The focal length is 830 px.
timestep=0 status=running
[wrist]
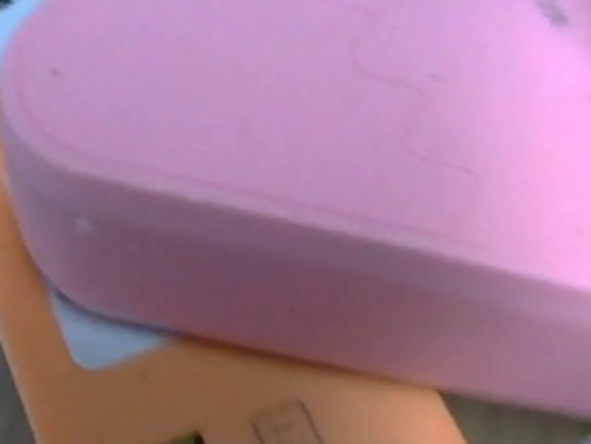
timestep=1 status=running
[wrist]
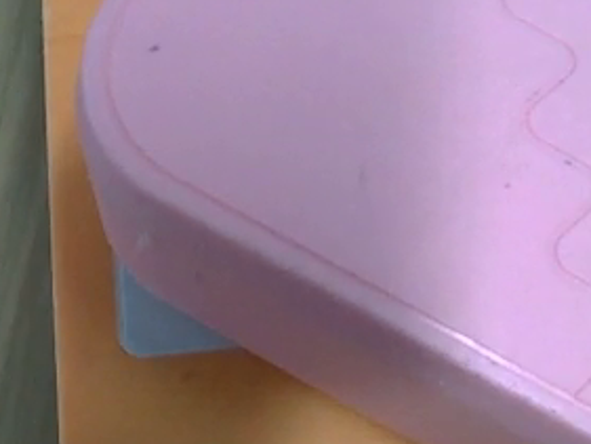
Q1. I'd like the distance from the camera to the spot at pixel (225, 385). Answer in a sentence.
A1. The spot at pixel (225, 385) is at a depth of 9.3 cm.

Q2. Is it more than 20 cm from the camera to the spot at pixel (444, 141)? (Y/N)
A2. N

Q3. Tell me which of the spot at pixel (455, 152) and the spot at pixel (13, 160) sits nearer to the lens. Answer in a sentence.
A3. For the spot at pixel (455, 152) versus the spot at pixel (13, 160), closer to the camera is the spot at pixel (455, 152).

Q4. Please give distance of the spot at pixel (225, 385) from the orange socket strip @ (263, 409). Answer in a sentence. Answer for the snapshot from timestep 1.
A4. Measured point to point, the spot at pixel (225, 385) and the orange socket strip @ (263, 409) are 0.5 cm apart.

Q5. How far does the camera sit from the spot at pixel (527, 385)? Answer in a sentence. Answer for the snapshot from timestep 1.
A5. The depth of the spot at pixel (527, 385) is 6.9 cm.

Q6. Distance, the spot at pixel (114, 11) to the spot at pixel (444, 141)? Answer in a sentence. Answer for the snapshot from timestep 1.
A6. distance from the spot at pixel (114, 11) to the spot at pixel (444, 141) is roughly 3.3 cm

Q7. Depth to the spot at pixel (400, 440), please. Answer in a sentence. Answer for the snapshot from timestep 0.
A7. The spot at pixel (400, 440) has a depth from the camera of 9.9 cm.

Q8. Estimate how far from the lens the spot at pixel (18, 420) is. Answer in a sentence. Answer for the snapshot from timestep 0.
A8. Measured from the camera, the spot at pixel (18, 420) is 14.9 cm away.

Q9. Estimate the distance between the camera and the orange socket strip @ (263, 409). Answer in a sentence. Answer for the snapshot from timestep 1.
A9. From where the picture was taken, the orange socket strip @ (263, 409) is about 9.2 cm away.

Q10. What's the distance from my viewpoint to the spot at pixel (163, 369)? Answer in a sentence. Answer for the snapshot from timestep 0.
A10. The spot at pixel (163, 369) lies at roughly 10.2 cm from the camera.

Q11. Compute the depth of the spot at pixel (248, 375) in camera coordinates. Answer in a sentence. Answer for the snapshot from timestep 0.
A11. In camera coordinates, the spot at pixel (248, 375) has a depth of 10.1 cm.

